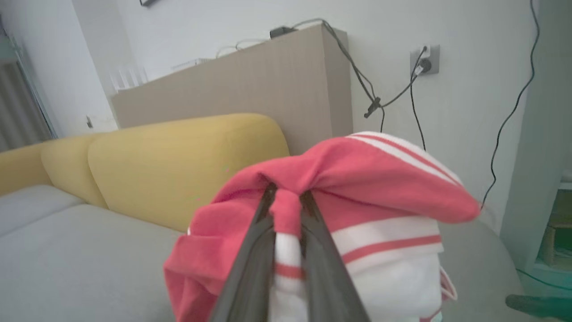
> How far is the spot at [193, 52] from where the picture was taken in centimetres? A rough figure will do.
126 cm.
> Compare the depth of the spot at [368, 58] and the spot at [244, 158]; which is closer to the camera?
The spot at [244, 158].
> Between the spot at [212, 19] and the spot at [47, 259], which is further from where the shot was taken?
The spot at [212, 19].
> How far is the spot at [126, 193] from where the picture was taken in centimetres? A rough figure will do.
103 cm.
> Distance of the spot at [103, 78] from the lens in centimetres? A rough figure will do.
150 cm.
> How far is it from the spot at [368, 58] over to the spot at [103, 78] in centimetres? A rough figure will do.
174 cm.
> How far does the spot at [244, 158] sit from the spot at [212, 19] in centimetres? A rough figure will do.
95 cm.
